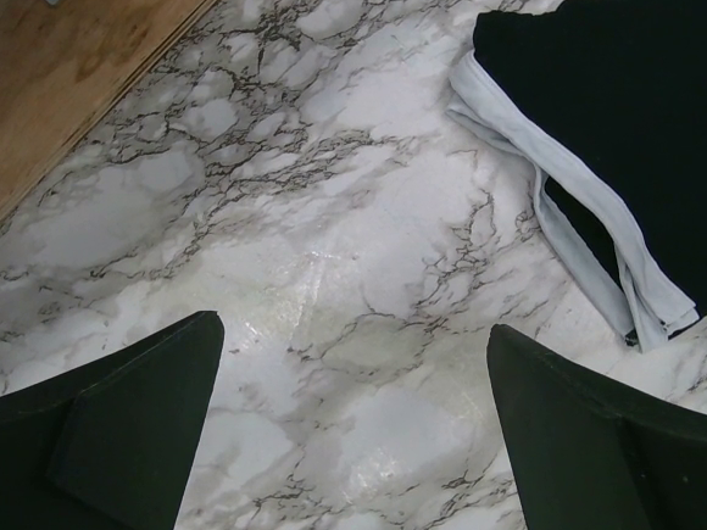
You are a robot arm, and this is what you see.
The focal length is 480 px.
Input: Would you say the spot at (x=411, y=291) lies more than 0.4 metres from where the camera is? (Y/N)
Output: N
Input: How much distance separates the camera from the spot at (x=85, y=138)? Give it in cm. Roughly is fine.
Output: 29 centimetres
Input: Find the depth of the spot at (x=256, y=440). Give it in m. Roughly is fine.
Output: 0.28 metres
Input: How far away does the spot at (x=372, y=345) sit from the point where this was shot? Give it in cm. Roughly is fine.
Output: 28 centimetres
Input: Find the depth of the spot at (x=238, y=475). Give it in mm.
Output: 279 millimetres
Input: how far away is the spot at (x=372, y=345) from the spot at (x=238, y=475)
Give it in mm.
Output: 111 millimetres
